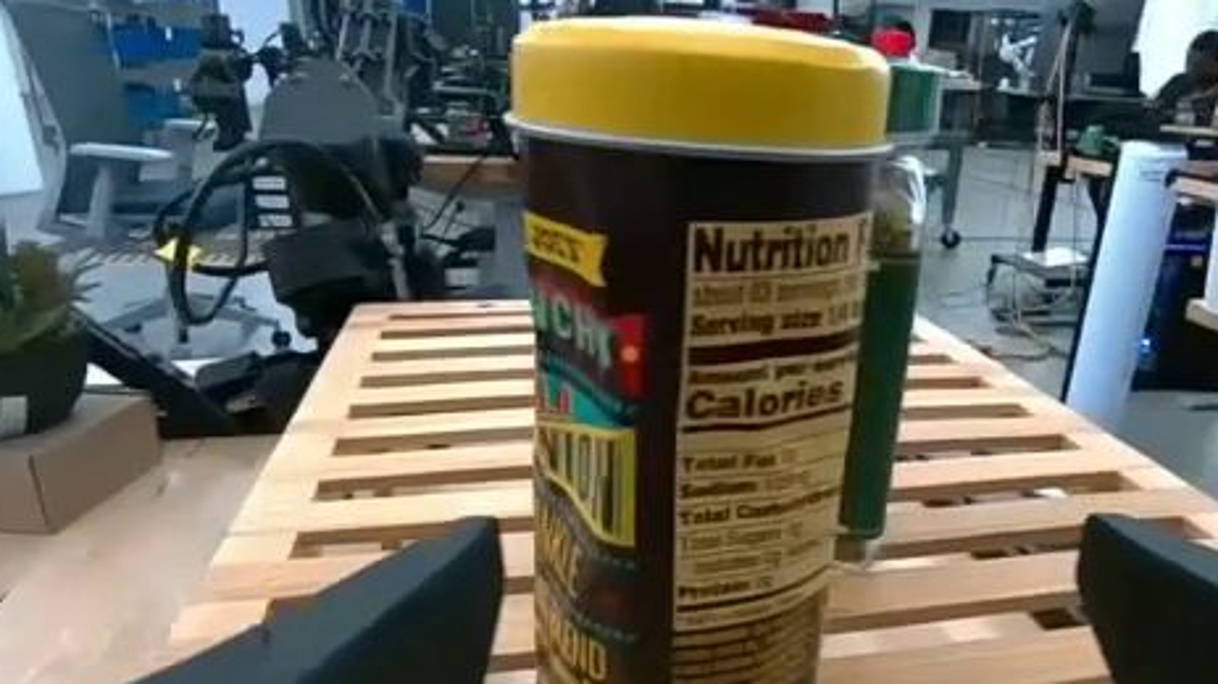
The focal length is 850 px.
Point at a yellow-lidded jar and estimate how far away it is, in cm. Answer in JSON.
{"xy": [706, 401], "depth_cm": 10.3}
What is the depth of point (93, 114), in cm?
299.3
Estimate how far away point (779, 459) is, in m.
0.110
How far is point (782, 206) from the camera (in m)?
0.096
